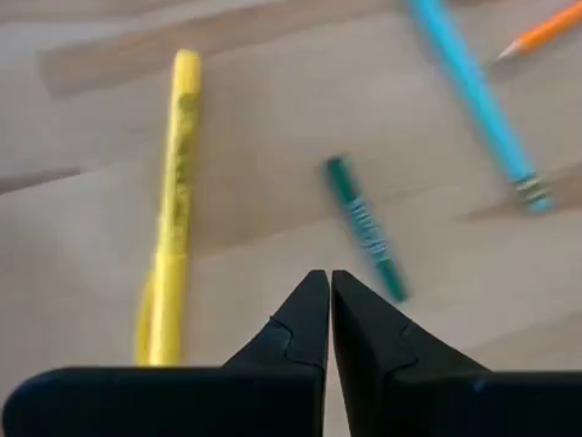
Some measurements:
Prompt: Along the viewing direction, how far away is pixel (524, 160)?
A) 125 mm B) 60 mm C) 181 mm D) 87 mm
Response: C)

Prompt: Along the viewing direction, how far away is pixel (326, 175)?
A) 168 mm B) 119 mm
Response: A)

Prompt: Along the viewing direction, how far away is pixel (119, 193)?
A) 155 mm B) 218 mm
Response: A)

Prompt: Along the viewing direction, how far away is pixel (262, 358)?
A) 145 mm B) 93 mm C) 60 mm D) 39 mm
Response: C)

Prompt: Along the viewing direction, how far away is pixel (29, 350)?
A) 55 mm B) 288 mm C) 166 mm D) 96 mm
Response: C)

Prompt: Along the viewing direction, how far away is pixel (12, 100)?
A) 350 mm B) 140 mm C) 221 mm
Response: B)

